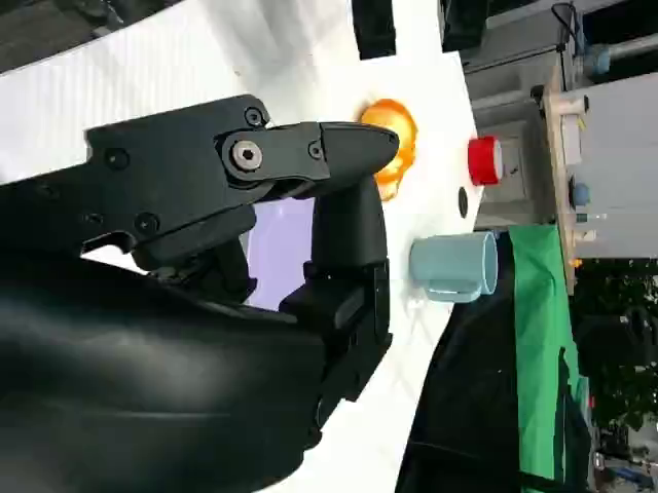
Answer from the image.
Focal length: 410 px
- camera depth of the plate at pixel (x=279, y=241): 307 mm
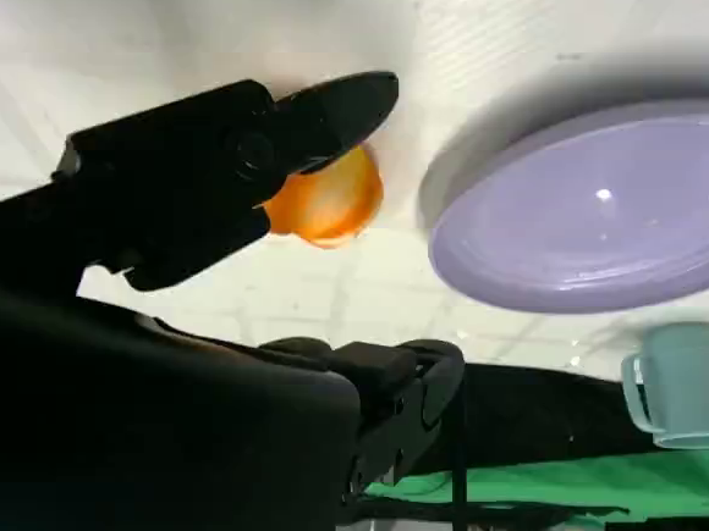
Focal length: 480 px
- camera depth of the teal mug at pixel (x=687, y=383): 379 mm
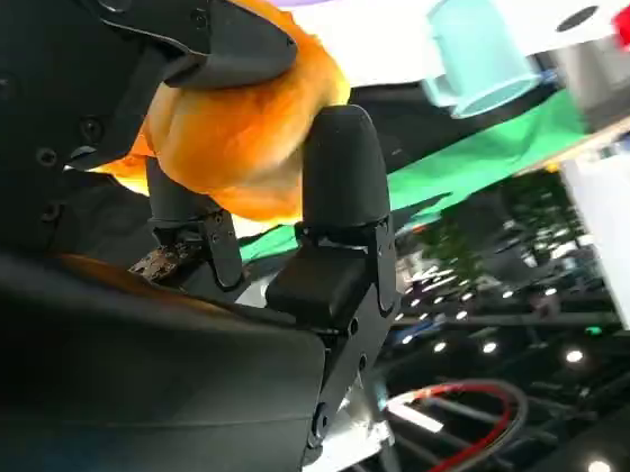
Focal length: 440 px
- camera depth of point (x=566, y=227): 4092 mm
